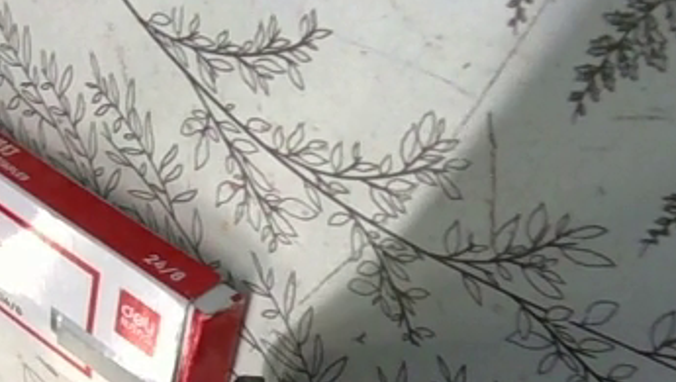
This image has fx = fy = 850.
Between the spot at pixel (639, 230) and the spot at pixel (361, 316), the greater distance from the camera belongs to the spot at pixel (361, 316).
From the lens, the spot at pixel (230, 116) is about 5.3 inches away.
Between the spot at pixel (639, 230) and the spot at pixel (230, 116), the distance is 2.5 inches.
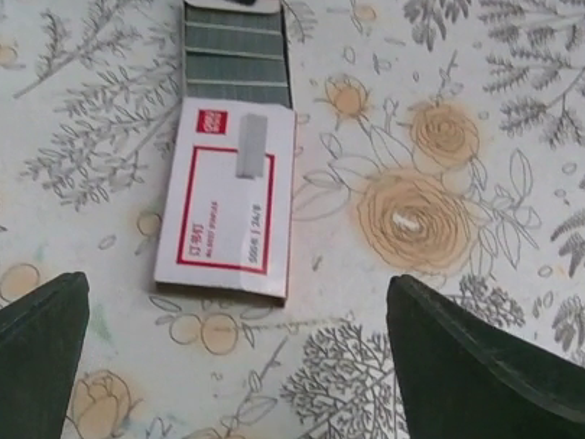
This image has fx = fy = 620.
Between the spot at pixel (152, 389) and the spot at pixel (174, 126), the greater distance from the camera belongs to the spot at pixel (174, 126).
From the lens, the spot at pixel (80, 135) is about 8.1 inches away.
Between the spot at pixel (65, 3) and the spot at pixel (152, 389), the distance is 6.0 inches.
